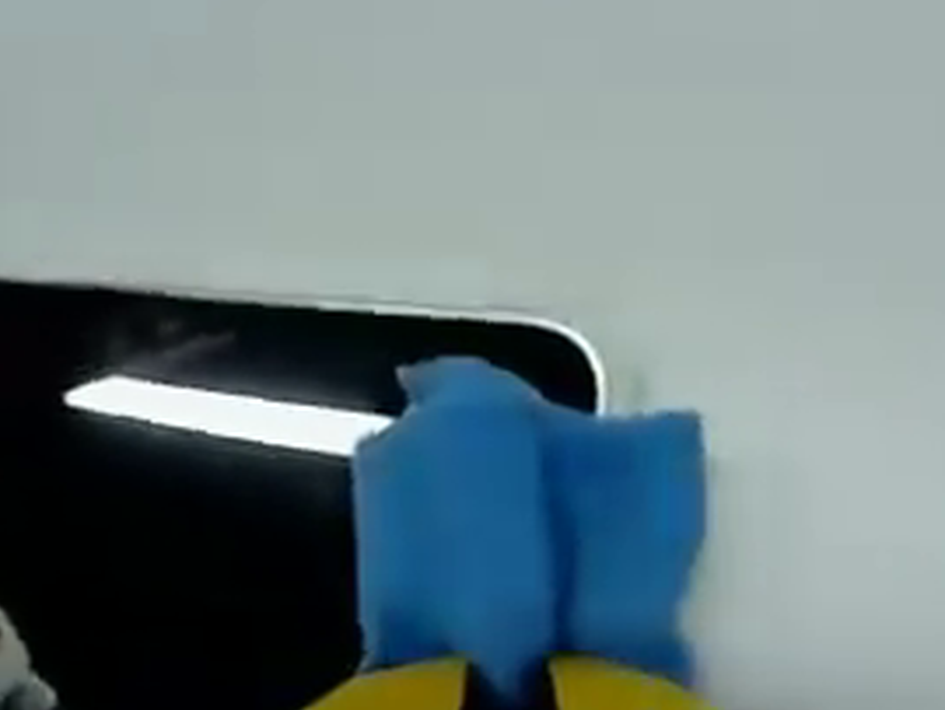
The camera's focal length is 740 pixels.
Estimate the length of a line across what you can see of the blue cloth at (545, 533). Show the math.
Real span ≈ 5.7 cm
Edge pixels: (356, 513), (697, 550)
Span in the image = sqrt((697 - 356)^2 + (550 - 513)^2) = 343 px
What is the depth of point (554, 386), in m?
0.15
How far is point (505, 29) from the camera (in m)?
0.20
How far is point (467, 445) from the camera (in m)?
0.12
